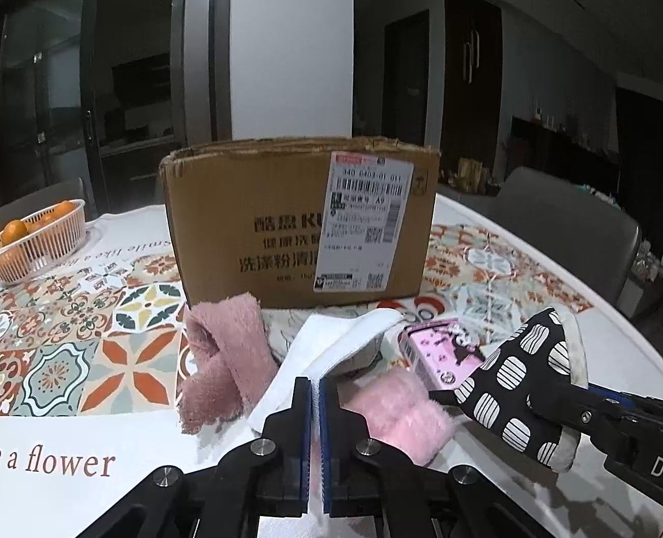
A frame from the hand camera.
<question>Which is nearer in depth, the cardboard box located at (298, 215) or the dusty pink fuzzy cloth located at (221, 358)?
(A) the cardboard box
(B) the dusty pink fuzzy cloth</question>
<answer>(B)</answer>
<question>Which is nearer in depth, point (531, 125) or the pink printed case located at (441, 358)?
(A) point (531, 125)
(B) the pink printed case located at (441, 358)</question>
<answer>(B)</answer>
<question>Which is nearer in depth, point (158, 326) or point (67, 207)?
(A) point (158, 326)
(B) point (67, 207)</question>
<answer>(A)</answer>
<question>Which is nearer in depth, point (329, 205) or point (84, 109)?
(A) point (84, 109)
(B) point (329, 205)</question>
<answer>(B)</answer>
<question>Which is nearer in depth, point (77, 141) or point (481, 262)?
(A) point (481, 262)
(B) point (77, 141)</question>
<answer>(A)</answer>
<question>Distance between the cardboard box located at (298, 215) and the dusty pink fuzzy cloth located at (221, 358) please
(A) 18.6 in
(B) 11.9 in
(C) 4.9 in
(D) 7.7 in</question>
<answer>(C)</answer>
